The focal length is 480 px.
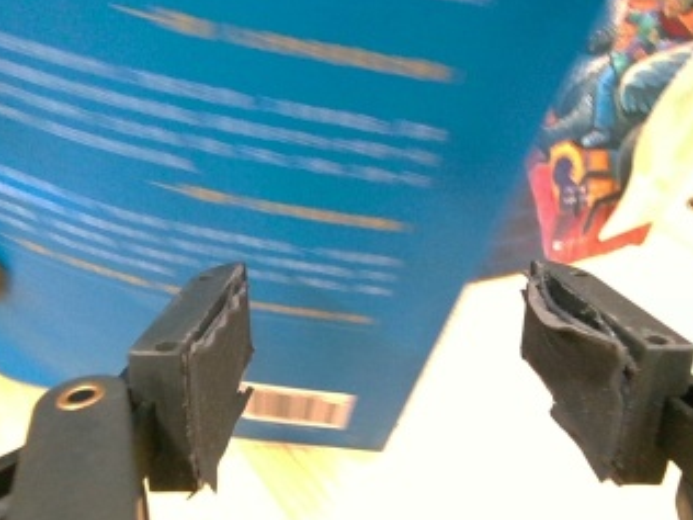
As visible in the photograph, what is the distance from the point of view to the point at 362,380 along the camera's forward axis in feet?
0.548

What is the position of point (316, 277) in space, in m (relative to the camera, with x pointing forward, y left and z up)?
(0.140, 0.009, -0.005)

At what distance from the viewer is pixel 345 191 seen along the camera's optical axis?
122 mm

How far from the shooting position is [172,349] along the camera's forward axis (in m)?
0.069

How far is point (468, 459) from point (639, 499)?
0.075 m

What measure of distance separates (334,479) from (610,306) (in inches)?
5.65

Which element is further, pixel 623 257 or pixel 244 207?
pixel 623 257

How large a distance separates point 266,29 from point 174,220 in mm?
59

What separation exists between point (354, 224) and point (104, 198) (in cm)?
7.0

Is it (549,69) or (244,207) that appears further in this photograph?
(244,207)

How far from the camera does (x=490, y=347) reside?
253 mm

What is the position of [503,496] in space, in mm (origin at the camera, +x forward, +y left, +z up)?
(194, -64, -97)

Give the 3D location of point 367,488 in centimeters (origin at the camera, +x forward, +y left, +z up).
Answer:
(18.8, -0.8, -9.1)

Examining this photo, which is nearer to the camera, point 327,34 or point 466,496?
point 327,34

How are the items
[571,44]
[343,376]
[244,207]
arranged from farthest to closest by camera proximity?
[343,376] > [244,207] > [571,44]

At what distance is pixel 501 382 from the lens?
237mm

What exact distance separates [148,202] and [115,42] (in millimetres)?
42

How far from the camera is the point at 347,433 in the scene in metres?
0.189

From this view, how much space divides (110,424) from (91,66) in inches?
3.41

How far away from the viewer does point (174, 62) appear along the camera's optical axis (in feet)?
0.349

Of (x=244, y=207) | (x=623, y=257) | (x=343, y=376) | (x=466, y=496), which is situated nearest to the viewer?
(x=244, y=207)

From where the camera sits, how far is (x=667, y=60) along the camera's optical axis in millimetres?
276

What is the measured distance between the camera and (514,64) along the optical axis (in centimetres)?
9.9
